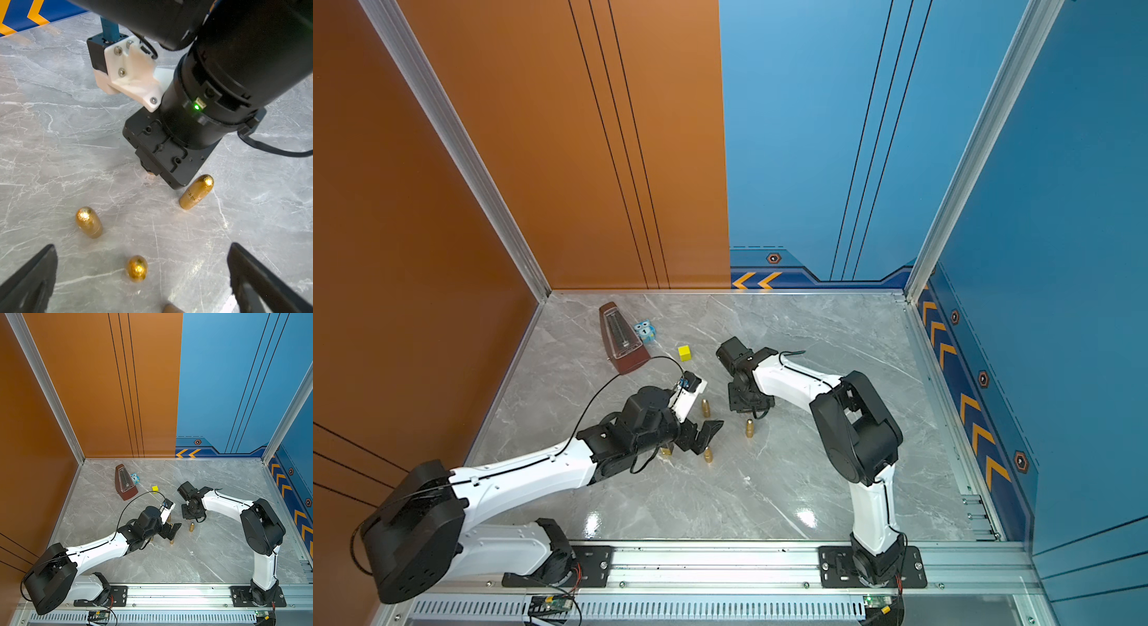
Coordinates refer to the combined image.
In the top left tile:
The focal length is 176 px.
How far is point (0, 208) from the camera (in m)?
0.208
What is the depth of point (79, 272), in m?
0.185
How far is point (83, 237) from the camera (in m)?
0.201
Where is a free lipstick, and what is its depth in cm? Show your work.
Location: (136, 268)
Endpoints: (126, 268), (148, 268)
Size in pixels = 148 − 126 = 22 px
Real size ≈ 1.6 cm
Distance from the camera = focal length × real size / size in pixels = 176 × 1.6 / 22 = 12.8 cm
